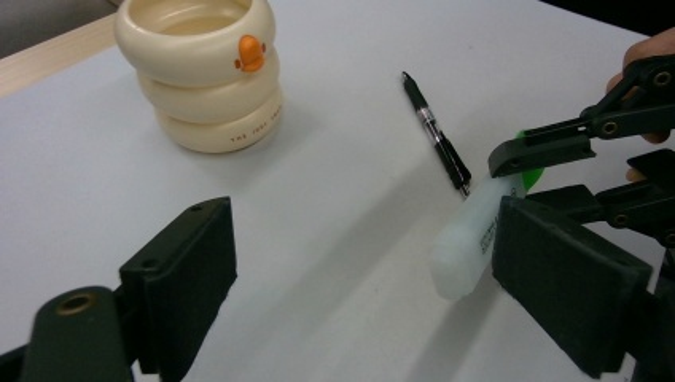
| depth order the point at column 86, row 357 vs the point at column 139, row 110 - farther | The point at column 139, row 110. |
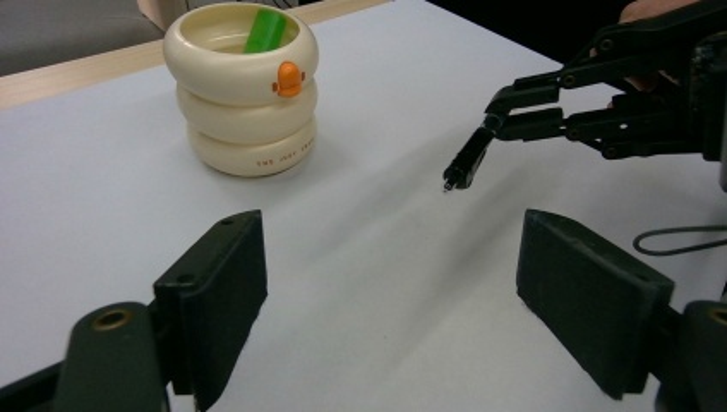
| depth order the point at column 448, row 24 vs the point at column 264, row 151 - farther | The point at column 448, row 24. |
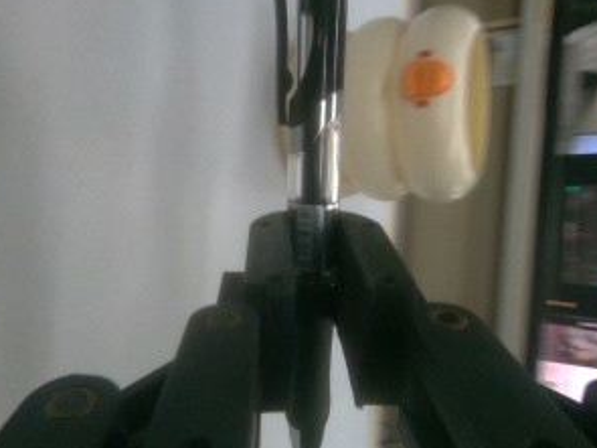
| depth order the point at column 47, row 432 vs the point at column 104, row 67 - farther | The point at column 104, row 67. |
